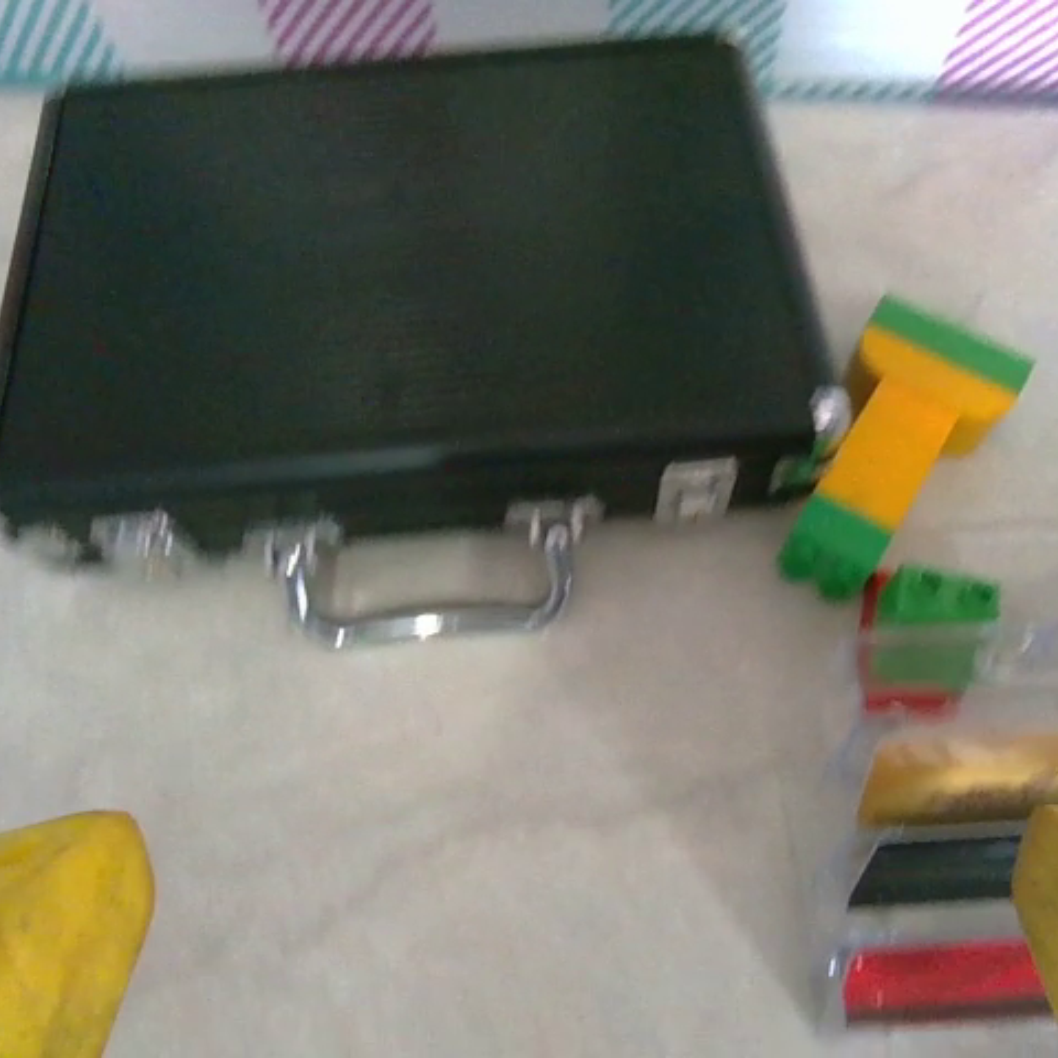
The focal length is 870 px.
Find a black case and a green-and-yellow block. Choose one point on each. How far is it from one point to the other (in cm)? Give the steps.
Black case: at (413, 265), depth ≈ 31.1 cm
Green-and-yellow block: at (907, 430), depth ≈ 32.0 cm
Offset across the image ≈ 19.1 cm
Depth offset = 32.0 - 31.1 = 0.9 cm
Distance = sqrt(offset across the image^2 + depth offset^2) = sqrt(19.1^2 + 0.9^2) = 19.1 cm
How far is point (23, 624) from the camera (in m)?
0.328
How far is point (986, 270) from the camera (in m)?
0.391
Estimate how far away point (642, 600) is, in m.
0.328
